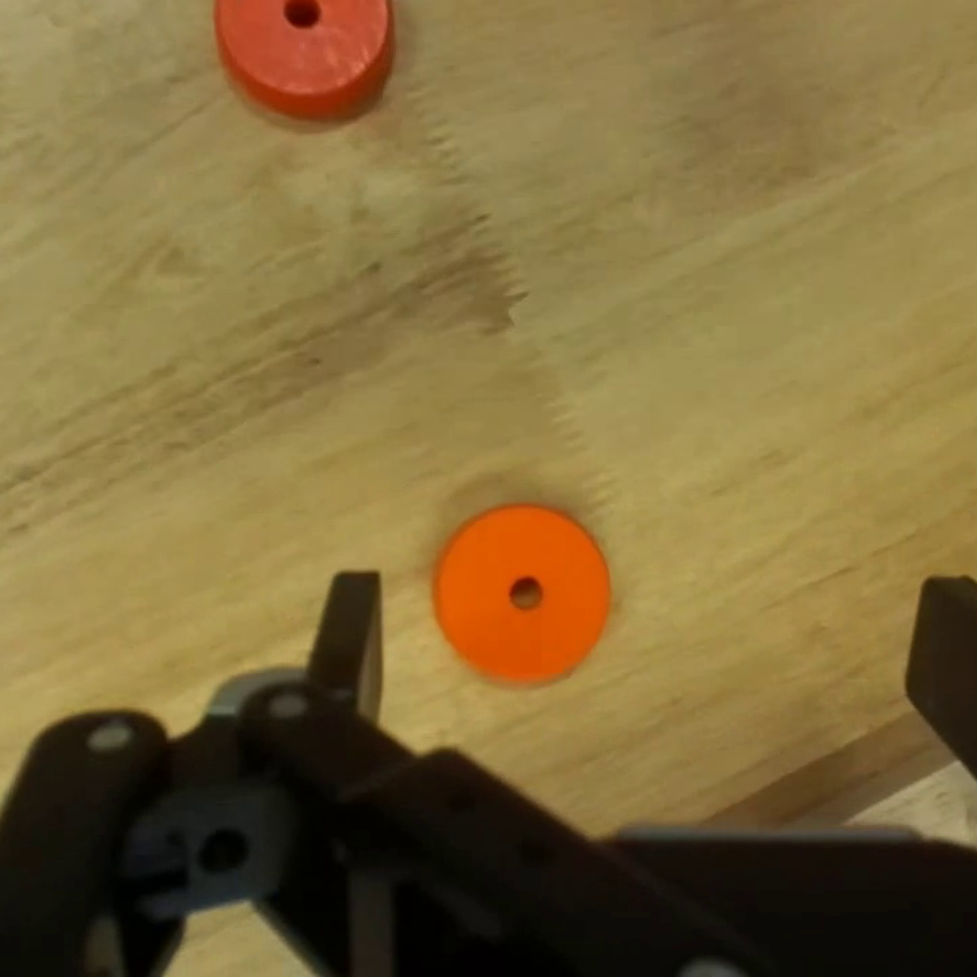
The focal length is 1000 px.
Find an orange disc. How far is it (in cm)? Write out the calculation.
Position in the image: (524, 578)
Opposite edges: (433, 594), (609, 594)
Size in the image = 609 - 433 = 176 px
True size ≈ 3.7 cm
Depth = focal length × true size / size in the image = 1000 × 3.7 / 176 = 21.0 cm
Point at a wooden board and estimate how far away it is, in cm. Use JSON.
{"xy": [818, 286], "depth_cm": 22.2}
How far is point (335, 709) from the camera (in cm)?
11.5
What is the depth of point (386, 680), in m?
0.211
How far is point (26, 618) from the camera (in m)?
0.206
